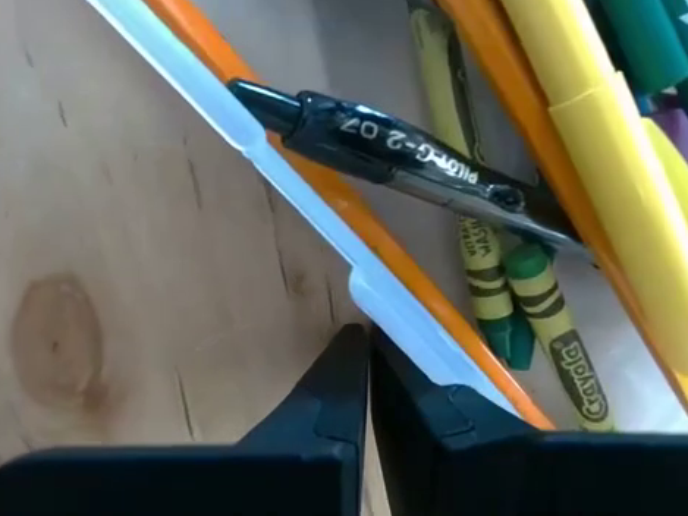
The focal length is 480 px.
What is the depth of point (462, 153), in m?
0.10
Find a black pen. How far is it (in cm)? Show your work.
Position in the image: (401, 150)
Opposite edges: (400, 191), (423, 131)
Span in pixels = sqrt((423 - 400)**2 + (191 - 131)**2) = 64 px
Actual span ~ 1.2 cm
Depth = focal length * actual span / span in pixels = 480 * 1.2 / 64 = 9.0 cm
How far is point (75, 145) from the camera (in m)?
0.09
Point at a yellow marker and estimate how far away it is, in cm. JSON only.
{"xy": [637, 170], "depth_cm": 7.8}
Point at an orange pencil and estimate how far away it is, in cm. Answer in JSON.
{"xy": [327, 186], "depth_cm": 9.6}
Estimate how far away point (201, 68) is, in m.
0.09
